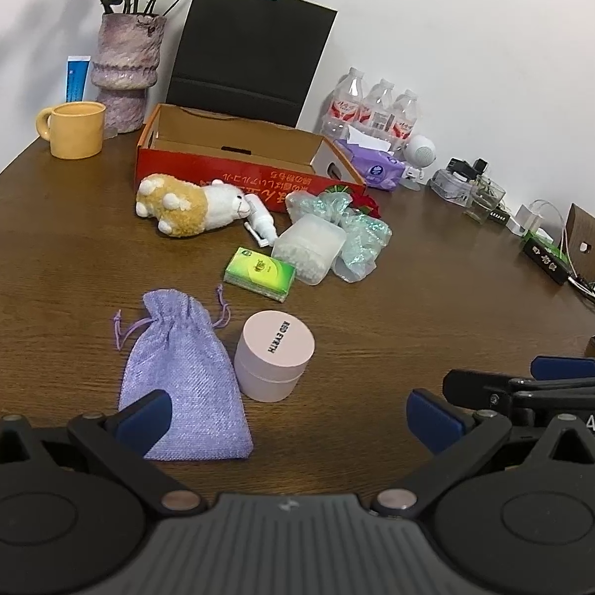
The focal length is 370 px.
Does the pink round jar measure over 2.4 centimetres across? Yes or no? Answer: yes
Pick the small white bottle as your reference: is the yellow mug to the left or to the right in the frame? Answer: left
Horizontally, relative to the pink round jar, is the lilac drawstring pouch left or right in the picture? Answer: left
